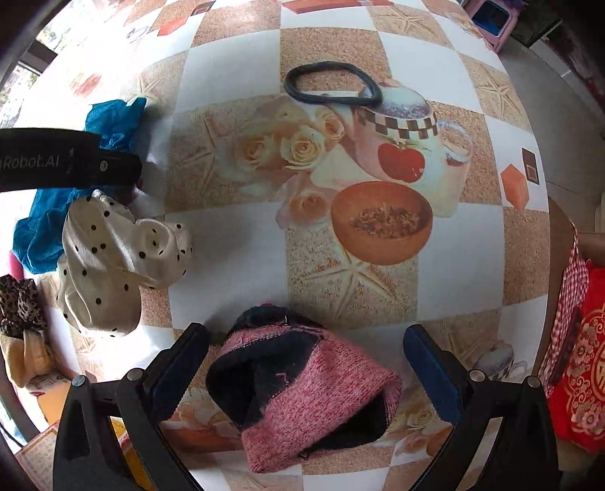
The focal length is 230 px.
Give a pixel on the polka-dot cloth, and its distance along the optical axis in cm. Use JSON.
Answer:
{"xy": [117, 257], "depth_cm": 7.0}

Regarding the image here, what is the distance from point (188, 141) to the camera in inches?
4.24

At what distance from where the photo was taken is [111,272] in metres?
0.068

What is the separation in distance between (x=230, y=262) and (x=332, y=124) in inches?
3.43

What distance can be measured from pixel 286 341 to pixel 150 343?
9.5cm

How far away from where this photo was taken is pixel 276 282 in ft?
0.359

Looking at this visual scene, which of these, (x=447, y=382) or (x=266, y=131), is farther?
(x=266, y=131)

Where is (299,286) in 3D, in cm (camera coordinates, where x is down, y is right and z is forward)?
(1.3, -0.3, 10.9)

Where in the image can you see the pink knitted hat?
(314,397)

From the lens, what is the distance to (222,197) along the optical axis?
109 mm

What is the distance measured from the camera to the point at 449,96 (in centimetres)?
10.1

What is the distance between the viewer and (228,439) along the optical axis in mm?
114

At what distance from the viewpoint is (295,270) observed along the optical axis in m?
0.109

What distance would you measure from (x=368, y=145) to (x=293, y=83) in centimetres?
5.6

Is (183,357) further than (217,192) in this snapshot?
No

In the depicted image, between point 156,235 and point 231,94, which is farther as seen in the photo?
point 231,94

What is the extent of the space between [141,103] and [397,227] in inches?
6.95

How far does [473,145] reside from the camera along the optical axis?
10.2cm

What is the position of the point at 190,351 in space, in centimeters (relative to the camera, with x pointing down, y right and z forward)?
(4.1, -5.0, 8.8)
